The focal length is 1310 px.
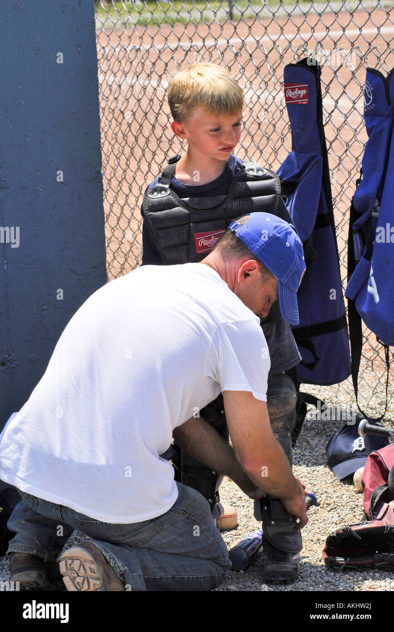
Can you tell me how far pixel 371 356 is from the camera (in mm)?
9180

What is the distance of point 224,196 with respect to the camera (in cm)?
550

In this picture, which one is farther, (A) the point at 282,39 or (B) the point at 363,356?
(A) the point at 282,39

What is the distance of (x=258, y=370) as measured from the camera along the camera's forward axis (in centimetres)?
401

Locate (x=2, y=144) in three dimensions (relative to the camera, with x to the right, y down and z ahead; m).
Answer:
(-0.81, -0.71, 5.47)

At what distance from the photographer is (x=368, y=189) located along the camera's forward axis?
5887mm

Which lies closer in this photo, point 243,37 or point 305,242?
point 305,242

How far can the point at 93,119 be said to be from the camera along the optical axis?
5805 millimetres

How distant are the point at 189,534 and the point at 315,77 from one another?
2717 mm

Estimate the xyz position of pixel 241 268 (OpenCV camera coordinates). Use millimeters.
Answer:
(147, -158, 4309)

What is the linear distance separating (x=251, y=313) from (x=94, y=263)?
2.05 metres

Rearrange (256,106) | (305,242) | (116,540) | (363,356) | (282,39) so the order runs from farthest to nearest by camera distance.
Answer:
(282,39)
(256,106)
(363,356)
(305,242)
(116,540)

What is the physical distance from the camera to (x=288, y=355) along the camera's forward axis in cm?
528

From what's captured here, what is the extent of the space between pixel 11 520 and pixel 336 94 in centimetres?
1995

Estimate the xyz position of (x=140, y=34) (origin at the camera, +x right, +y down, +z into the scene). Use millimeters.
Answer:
(-1466, -7294, 33937)

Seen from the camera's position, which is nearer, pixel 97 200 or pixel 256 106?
pixel 97 200

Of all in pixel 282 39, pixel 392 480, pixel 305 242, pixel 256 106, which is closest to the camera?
pixel 392 480

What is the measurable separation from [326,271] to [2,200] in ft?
5.87

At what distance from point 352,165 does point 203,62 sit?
13468 millimetres

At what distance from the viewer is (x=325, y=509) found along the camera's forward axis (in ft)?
19.6

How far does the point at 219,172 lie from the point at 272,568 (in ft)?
5.72

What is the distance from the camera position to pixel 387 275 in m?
5.70

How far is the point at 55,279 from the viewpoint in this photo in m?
5.87
